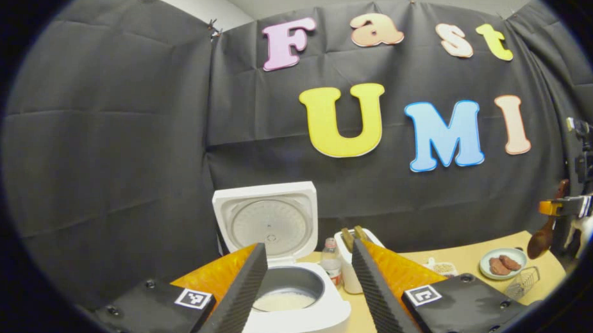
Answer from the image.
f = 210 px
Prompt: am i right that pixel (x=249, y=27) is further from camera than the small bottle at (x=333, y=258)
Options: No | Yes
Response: Yes

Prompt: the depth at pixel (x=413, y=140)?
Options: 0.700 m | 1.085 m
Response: 0.700 m

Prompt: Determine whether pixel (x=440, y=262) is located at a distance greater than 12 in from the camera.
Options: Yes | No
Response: Yes

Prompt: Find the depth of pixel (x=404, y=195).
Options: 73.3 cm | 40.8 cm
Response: 73.3 cm

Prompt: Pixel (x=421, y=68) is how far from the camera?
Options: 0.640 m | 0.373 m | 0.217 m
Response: 0.640 m

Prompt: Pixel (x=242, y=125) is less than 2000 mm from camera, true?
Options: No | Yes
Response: Yes

